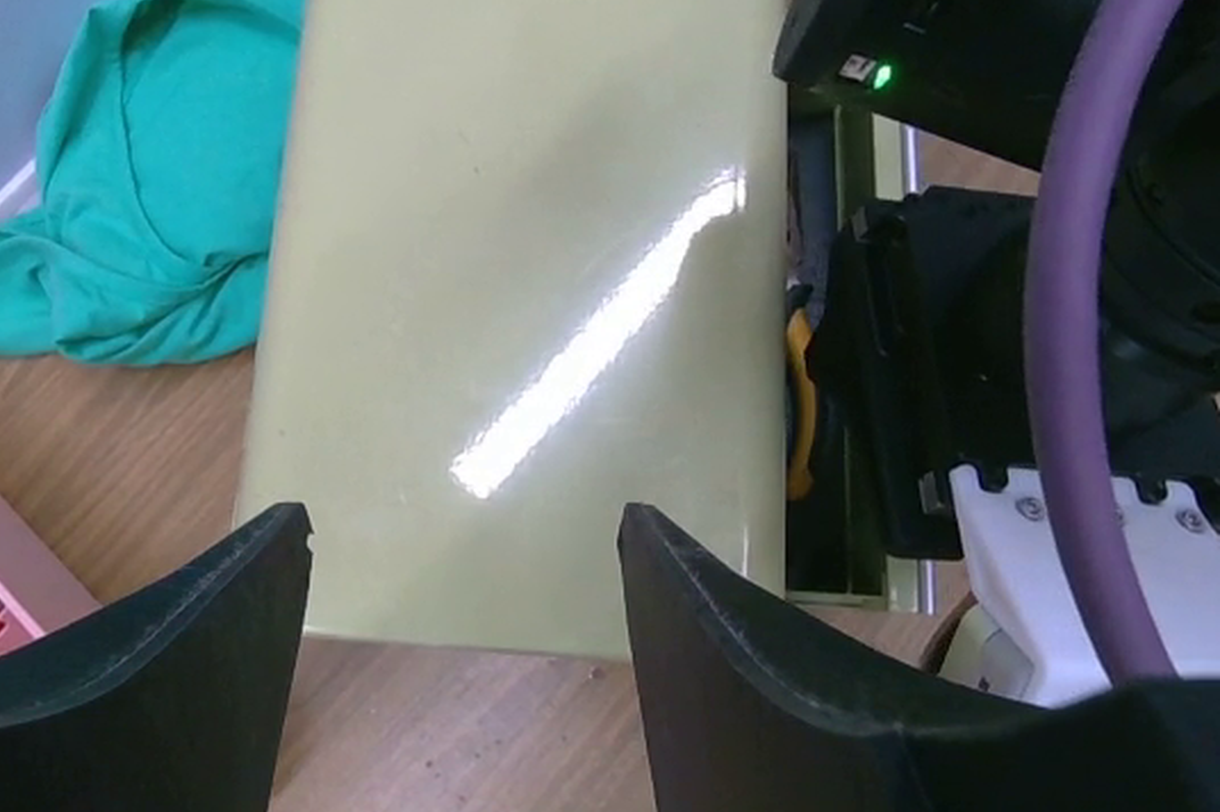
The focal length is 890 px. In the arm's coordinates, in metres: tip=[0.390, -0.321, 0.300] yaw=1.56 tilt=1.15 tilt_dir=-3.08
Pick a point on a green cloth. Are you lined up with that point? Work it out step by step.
Green cloth: at (139, 258)
Where the gripper would land if it went straight down: (522, 570)
Gap right in the picture ~ -0.205 m
Gap up in the picture ~ 0.168 m
Picture right, in the arm's axes = (cos(yaw), sin(yaw)) = (cos(1.56), sin(1.56)) = (0.011, 1.000)
Picture up, in the arm's axes = (-sin(yaw), cos(yaw)) = (-1.000, 0.011)
Move = gap right * picture right + gap up * picture up = -0.205 * (0.011, 1.000) + 0.168 * (-1.000, 0.011) = (-0.170, -0.203) m
Goal = tip + move = (0.390, -0.321) + (-0.170, -0.203) = (0.220, -0.524) m
Distance to move = sqrt((-0.170)**2 + (-0.203)**2) = 0.265 m
Lined up (within 0.02 m)? 0.265 >= 0.02, so no
